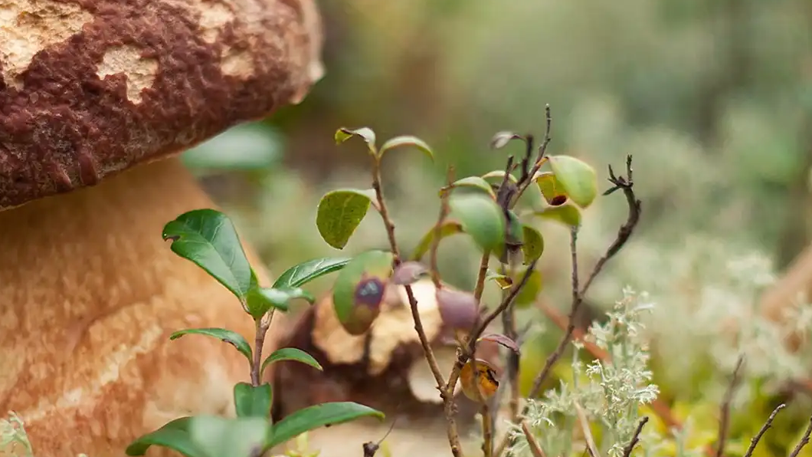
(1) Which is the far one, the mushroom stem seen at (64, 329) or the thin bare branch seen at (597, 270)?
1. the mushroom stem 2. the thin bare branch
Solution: 1
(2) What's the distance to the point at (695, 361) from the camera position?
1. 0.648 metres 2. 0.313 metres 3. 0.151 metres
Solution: 2
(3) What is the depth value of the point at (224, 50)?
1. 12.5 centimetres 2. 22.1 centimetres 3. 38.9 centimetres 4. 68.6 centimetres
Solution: 2
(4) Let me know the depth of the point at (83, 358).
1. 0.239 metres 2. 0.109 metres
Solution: 1
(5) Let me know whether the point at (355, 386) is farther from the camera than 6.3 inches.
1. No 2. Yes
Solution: 2
